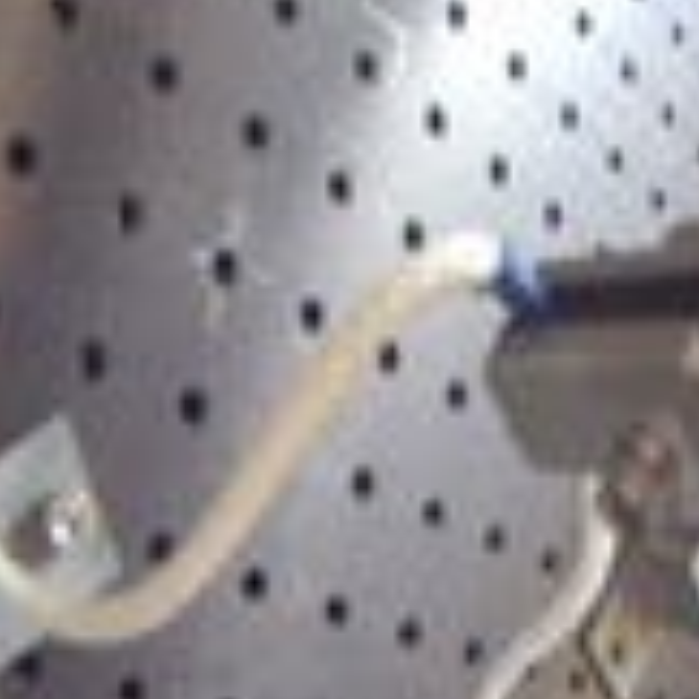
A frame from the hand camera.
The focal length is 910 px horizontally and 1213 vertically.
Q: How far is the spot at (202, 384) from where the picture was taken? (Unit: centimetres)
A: 19.6 centimetres
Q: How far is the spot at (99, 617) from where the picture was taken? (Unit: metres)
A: 0.144 metres
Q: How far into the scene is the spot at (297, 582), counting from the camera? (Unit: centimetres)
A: 21.2 centimetres
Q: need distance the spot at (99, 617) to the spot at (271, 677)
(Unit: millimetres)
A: 72 millimetres
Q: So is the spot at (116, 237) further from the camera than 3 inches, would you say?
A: Yes
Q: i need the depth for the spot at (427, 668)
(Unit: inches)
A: 9.3 inches
